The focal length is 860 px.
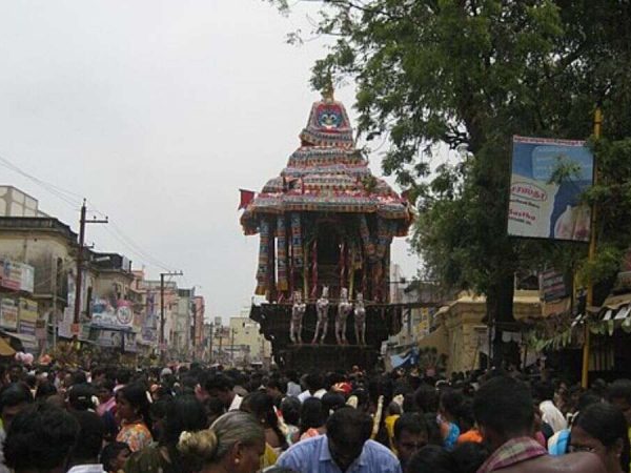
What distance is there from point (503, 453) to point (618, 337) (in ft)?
46.2

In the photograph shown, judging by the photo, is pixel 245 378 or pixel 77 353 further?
pixel 77 353

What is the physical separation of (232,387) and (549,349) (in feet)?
31.6

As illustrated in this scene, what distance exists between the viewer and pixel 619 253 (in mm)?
13159

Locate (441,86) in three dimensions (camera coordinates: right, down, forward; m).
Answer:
(2.17, -2.58, 14.73)

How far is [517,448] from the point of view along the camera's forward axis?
3.09m

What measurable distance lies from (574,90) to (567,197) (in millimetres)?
3319

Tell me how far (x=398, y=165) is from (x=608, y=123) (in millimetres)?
3916

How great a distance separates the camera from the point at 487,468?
306 cm

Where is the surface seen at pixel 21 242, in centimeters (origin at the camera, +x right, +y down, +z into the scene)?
(-1636, 32, 4811)

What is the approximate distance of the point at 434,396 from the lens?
8124mm

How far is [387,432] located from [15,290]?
36528 mm

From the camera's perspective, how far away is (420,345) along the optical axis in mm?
37559

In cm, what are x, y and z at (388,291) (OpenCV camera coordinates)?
(310, 234, 3625)

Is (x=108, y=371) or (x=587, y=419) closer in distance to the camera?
(x=587, y=419)

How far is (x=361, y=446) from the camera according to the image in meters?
5.21

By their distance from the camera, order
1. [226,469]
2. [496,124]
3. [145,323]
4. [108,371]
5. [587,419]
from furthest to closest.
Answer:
1. [145,323]
2. [496,124]
3. [108,371]
4. [587,419]
5. [226,469]

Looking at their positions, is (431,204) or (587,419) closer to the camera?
(587,419)

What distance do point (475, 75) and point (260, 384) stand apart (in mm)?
6350

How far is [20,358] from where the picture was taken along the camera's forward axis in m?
19.2

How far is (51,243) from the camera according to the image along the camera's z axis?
48769 millimetres

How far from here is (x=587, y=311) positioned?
12767mm

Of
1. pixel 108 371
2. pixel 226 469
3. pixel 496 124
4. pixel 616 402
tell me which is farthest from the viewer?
pixel 496 124
